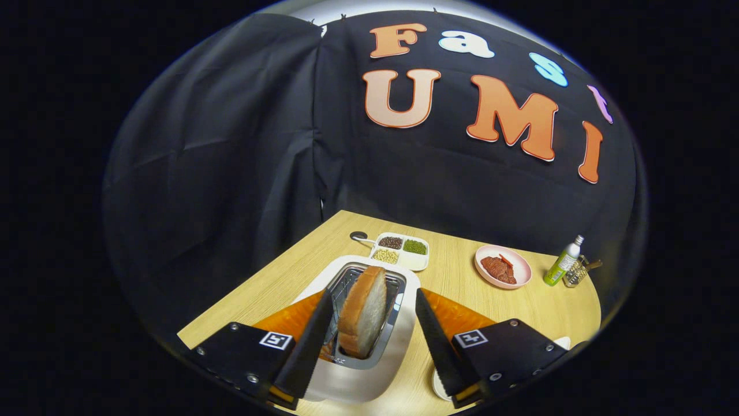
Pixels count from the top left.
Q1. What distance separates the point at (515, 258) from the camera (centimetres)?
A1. Approximately 49.5 centimetres.

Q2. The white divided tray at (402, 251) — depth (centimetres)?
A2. 51.0 centimetres from the camera.

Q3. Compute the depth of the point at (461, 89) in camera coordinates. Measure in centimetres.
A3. The point at (461, 89) sits about 49.5 centimetres away.

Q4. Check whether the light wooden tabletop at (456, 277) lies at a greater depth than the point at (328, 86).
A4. no

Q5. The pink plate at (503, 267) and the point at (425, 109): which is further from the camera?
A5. It's the point at (425, 109).

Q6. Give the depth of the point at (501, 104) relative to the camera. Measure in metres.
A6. About 0.448 metres.

